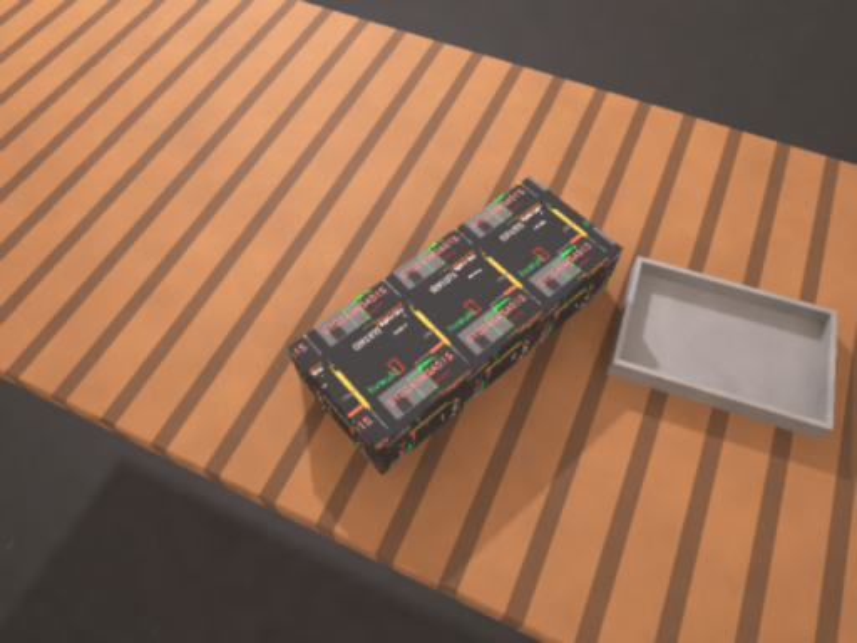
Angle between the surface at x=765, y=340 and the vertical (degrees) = 90
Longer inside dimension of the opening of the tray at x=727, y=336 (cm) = 14.7
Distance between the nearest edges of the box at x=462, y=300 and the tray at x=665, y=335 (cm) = 1.6
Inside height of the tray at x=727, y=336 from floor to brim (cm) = 1.5
